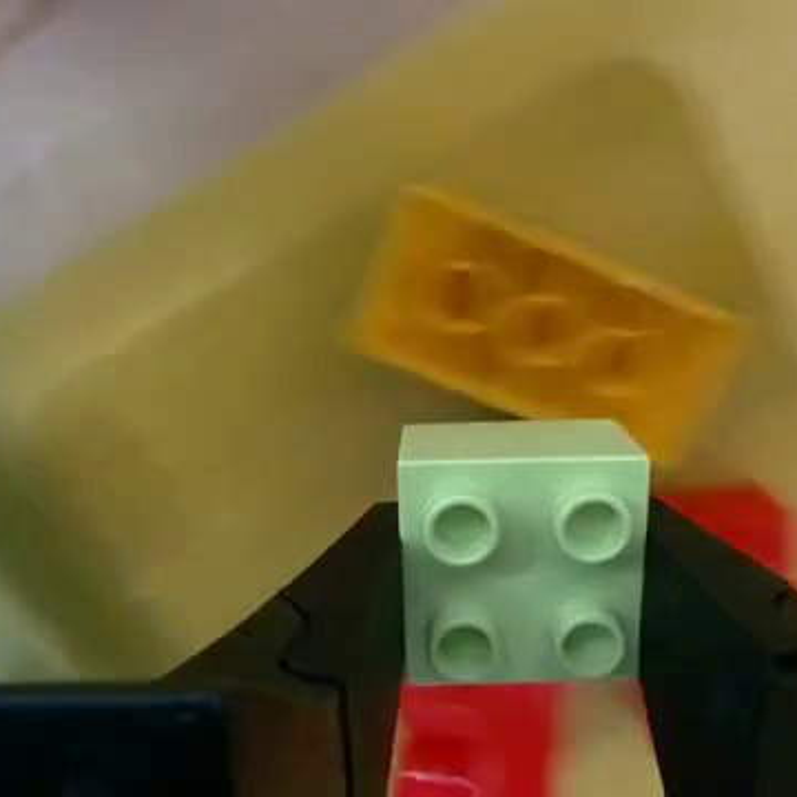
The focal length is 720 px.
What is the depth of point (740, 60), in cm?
13.9
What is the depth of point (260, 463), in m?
0.169
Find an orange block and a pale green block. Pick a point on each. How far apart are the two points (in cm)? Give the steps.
Orange block: at (534, 328), depth ~ 13.5 cm
Pale green block: at (525, 490), depth ~ 8.7 cm
Gap across the image ~ 2.6 cm
Depth gap = 13.5 - 8.7 = 4.8 cm
Total distance = sqrt(gap across the image**2 + depth gap**2) = sqrt(2.6**2 + 4.8**2) = 5.5 cm
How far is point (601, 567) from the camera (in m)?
0.089
